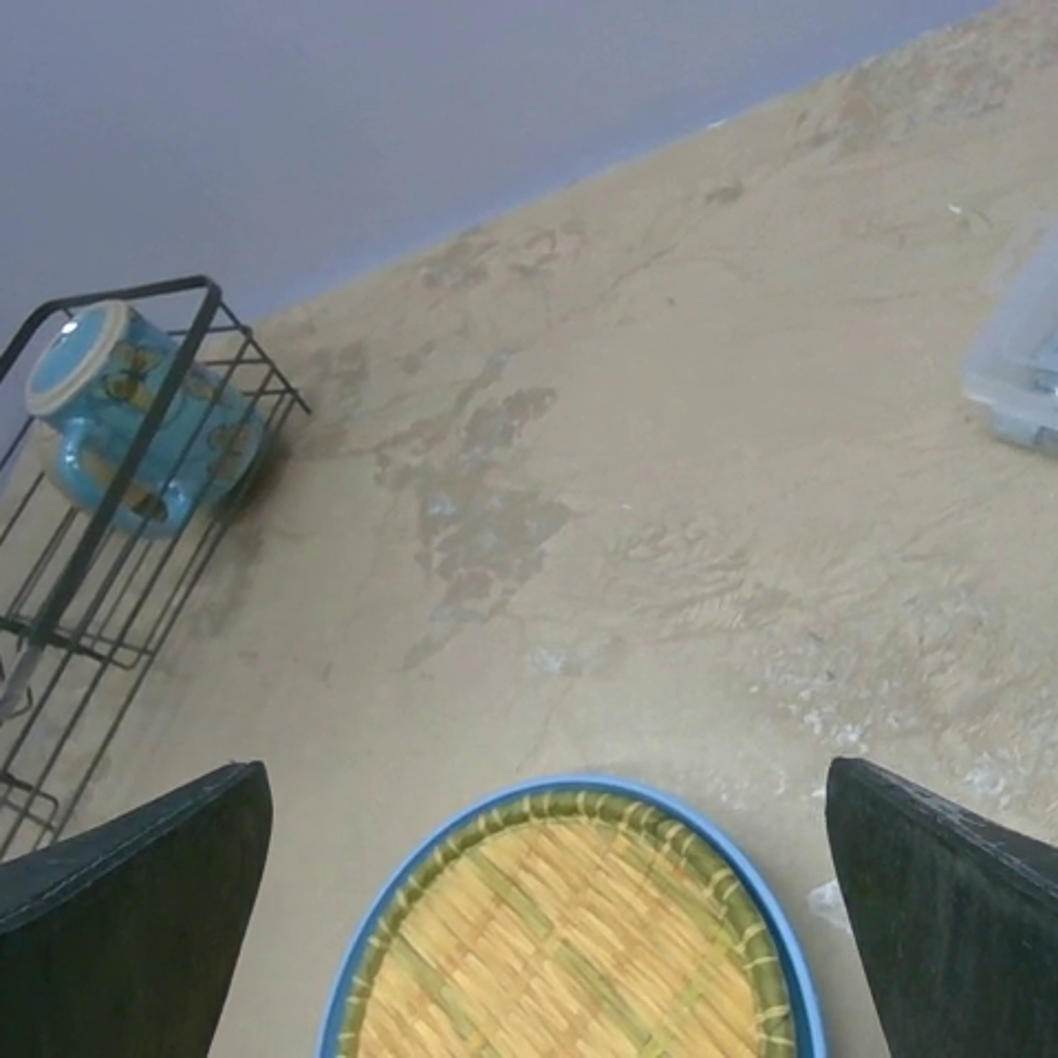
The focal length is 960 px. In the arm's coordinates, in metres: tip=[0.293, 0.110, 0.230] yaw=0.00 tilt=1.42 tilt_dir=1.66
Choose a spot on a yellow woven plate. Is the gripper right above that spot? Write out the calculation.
Yellow woven plate: at (567, 937)
Going straight down, the gripper lands at: (912, 1021)
Offset right in the image ≈ -0.112 m
Offset up in the image ≈ 0.038 m
Image right, in the arm's axes = (cos(yaw), sin(yaw)) = (cos(0.00), sin(0.00)) = (1.000, 0.000)
Image up, in the arm's axes = (-sin(yaw), cos(yaw)) = (0.000, 1.000)
Move = offset right × image right + offset up × image up = -0.112 × (1.000, 0.000) + 0.038 × (0.000, 1.000) = (-0.112, 0.038) m
Goal = tip + move = (0.293, 0.110) + (-0.112, 0.038) = (0.181, 0.148) m
Distance to move = √((-0.112)² + 0.038²) = 0.118 m
Lined up (within 0.02 m)? 0.118 ≥ 0.02, so no
